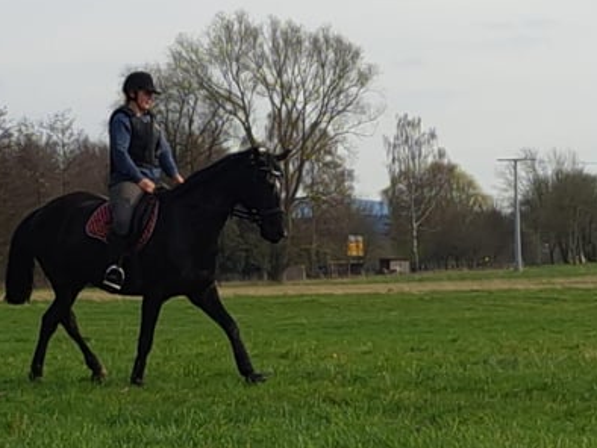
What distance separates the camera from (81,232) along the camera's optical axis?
11.8 metres

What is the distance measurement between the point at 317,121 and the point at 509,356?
192ft

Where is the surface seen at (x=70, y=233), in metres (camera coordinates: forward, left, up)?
(11.99, 2.62, -0.11)

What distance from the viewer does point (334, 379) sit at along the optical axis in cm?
1118

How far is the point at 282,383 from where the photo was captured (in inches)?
425

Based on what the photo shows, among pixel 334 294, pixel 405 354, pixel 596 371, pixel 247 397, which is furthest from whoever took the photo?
pixel 334 294

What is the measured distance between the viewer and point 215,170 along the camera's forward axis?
1113cm

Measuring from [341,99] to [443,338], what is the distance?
53.4 metres

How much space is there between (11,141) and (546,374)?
6703 centimetres

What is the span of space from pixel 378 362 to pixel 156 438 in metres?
6.12

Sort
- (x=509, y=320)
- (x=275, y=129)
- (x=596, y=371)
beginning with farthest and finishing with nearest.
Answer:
(x=275, y=129)
(x=509, y=320)
(x=596, y=371)

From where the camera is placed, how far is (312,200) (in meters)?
71.6

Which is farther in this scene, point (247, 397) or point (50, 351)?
point (50, 351)

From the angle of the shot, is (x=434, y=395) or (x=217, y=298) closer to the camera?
(x=434, y=395)

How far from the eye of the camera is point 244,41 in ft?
234

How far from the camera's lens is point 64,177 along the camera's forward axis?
78006mm

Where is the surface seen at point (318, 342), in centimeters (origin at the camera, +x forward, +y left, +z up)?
(1806, -35, -205)

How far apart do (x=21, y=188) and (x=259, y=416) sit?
68755 millimetres

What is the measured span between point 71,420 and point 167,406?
3.27ft

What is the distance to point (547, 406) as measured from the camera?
885cm

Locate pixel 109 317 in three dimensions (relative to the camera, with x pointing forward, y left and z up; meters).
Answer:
(29.14, 5.29, -2.60)

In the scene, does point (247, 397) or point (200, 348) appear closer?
point (247, 397)

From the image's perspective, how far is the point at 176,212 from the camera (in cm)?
1115
